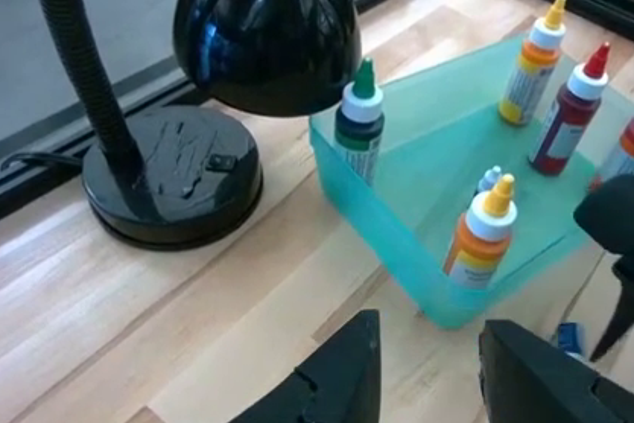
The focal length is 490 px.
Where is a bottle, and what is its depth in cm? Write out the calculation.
Location: (575, 105)
Edge pixels: (541, 173), (606, 43)
Apparent size = sqrt((606 - 541)^2 + (173 - 43)^2) = 145 px
True size: about 11.5 cm
Depth = focal length * true size / apparent size = 490 * 11.5 / 145 = 38.9 cm
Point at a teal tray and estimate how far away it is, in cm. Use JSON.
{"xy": [446, 137], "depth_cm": 45.4}
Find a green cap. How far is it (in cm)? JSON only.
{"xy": [365, 85], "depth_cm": 32.5}
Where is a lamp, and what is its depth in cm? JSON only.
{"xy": [268, 35], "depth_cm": 28.9}
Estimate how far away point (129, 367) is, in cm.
30.1
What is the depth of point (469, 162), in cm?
44.0
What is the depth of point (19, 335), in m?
0.30
